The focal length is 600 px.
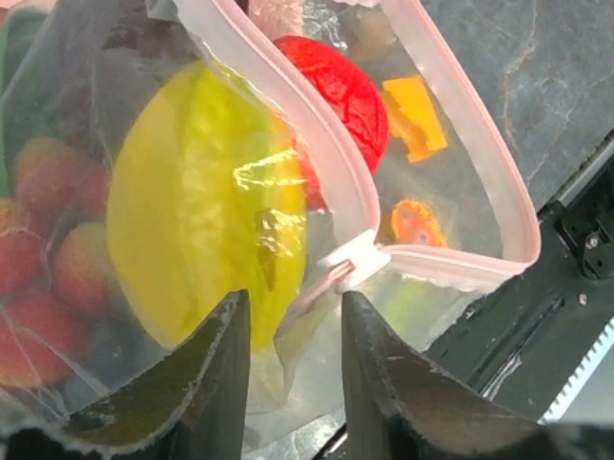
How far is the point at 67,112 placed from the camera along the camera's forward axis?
18.7 cm

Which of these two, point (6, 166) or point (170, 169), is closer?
point (170, 169)

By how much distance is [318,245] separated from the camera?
0.156 m

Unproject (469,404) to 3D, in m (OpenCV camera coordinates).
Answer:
(0.022, 0.023, 0.081)

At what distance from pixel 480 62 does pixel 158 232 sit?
47.4 centimetres

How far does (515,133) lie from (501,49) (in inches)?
3.41

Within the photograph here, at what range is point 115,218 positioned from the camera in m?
0.174

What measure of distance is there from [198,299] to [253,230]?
0.078 ft

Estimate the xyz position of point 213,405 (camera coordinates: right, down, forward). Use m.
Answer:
(-0.013, 0.025, 0.084)

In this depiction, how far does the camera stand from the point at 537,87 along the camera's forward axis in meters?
0.584

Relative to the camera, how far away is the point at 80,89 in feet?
0.602

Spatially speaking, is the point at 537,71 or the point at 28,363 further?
the point at 537,71

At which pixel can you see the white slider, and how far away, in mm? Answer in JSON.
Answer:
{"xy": [356, 259], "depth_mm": 145}

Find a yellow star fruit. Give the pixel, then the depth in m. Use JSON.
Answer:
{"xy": [198, 203], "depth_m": 0.159}

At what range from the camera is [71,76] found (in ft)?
0.613

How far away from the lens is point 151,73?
0.559 ft

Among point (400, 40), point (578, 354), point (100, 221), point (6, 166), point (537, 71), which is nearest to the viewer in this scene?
point (100, 221)

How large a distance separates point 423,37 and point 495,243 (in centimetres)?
8.7

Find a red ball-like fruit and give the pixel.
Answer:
[343, 101]

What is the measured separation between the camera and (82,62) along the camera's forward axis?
184mm
